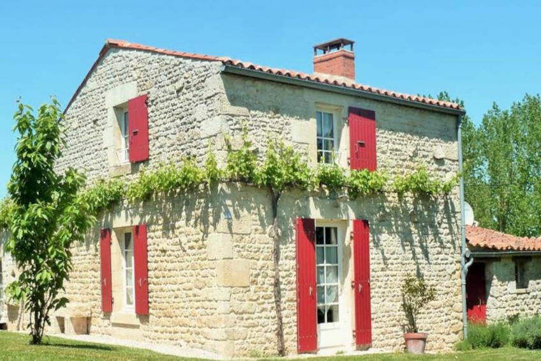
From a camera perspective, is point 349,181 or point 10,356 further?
point 349,181

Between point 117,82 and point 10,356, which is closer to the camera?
point 10,356

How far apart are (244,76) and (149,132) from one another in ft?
8.49

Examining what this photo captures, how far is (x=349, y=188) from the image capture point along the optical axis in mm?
14406

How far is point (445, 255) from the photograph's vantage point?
16.2m

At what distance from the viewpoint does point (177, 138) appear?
45.4 ft

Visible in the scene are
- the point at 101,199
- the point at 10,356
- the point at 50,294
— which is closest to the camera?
the point at 10,356

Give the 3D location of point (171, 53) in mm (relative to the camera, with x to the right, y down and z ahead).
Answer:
(-1862, -2398, 14141)

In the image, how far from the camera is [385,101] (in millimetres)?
15422

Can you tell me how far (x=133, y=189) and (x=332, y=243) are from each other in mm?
3982

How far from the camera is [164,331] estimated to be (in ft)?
45.3

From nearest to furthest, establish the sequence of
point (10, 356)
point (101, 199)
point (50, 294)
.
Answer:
point (10, 356) → point (50, 294) → point (101, 199)

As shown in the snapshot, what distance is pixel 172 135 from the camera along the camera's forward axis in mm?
13961

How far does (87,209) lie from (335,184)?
17.2 ft

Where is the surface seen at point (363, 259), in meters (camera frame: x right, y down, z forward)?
(1.80, 1.52, 14.39)

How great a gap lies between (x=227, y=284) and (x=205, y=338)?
42.3 inches

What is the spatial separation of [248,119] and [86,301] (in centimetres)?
607

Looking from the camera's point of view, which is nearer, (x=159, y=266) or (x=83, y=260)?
(x=159, y=266)

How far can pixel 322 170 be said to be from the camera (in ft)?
45.2

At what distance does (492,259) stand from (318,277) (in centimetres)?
574

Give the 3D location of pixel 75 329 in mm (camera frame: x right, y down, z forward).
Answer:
(-4141, 3158, 15906)

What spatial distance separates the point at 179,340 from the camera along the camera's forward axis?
44.0ft

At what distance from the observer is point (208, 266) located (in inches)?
502
